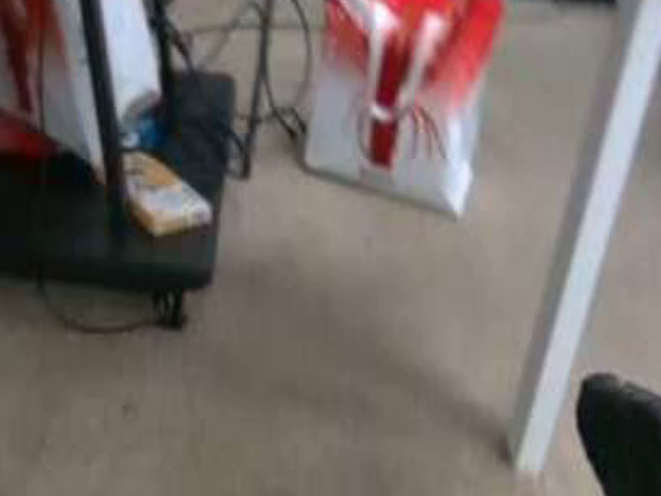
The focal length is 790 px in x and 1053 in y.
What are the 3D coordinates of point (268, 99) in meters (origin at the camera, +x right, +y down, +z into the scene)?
(-0.141, -0.236, 1.728)

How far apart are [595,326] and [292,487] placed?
57.4cm

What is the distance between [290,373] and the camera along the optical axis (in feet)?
3.262

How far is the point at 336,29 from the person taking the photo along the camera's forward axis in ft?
4.605

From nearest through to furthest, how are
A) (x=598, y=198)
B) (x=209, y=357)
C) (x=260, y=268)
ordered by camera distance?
(x=598, y=198), (x=209, y=357), (x=260, y=268)

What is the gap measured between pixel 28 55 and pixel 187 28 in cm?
101.2

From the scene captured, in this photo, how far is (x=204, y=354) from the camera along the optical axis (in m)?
0.990

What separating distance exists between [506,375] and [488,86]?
1.073 metres

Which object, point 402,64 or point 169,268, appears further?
point 402,64

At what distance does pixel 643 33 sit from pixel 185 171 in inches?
25.93

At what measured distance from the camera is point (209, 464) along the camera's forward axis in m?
0.838

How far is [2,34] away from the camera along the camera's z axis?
105.3 cm

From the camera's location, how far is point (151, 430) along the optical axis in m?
0.861

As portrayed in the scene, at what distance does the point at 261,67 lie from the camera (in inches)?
57.28

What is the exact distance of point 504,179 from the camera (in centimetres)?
160.6

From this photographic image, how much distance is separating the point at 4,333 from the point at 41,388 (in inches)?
4.37

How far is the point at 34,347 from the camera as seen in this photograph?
0.935 m

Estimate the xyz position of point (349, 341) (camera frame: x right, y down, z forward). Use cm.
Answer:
(2.1, 9.6, 107.8)

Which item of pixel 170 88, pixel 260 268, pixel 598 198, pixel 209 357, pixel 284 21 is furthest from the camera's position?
pixel 284 21

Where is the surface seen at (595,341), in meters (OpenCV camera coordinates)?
(0.364, 0.103, 1.186)

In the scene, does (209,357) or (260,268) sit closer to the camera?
(209,357)

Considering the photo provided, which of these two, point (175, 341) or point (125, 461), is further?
point (175, 341)

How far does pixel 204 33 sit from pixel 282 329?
1.110 metres
